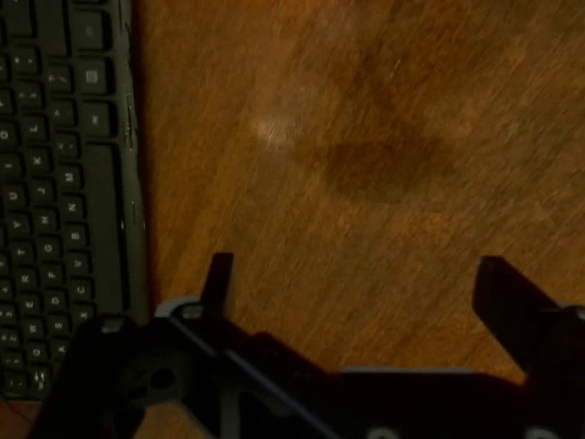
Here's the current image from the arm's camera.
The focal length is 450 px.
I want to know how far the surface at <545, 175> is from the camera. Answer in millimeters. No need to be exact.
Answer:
250
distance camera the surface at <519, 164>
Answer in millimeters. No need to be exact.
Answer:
250
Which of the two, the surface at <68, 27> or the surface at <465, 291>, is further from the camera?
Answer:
surface at <465, 291>
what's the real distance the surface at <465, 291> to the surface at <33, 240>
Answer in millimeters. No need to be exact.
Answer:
275
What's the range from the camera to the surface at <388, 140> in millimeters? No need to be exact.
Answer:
255
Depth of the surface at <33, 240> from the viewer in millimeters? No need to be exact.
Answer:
282
